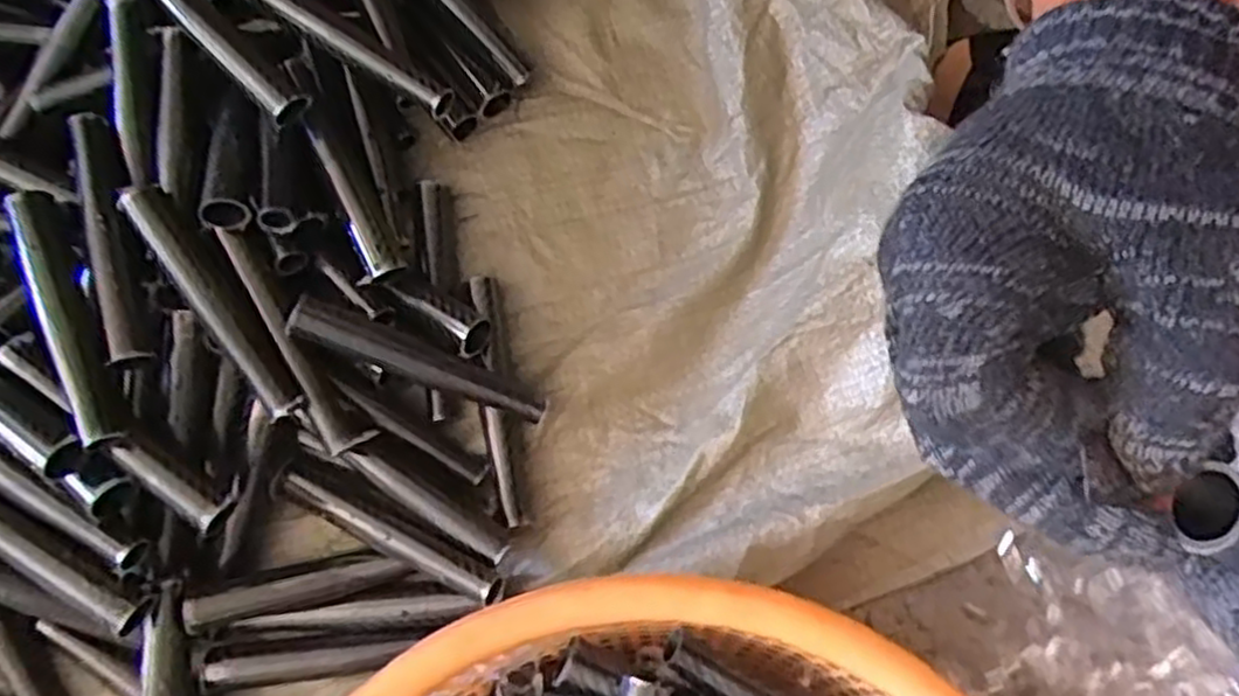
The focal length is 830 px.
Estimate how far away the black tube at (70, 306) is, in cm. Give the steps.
Opposite edges: (21, 192), (107, 442)
Physical size ≈ 14.0 cm
Apparent size = sqrt((107 - 21)^2 + (442 - 192)^2) = 264 px
Distance = focal length * physical size / apparent size = 830 * 14.0 / 264 = 44.0 cm
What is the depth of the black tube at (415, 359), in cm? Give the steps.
Opposite edges: (291, 312), (543, 408)
Physical size ≈ 15.2 cm
Apparent size = sqrt((543 - 291)^2 + (408 - 312)^2) = 270 px
Distance = focal length * physical size / apparent size = 830 * 15.2 / 270 = 46.7 cm
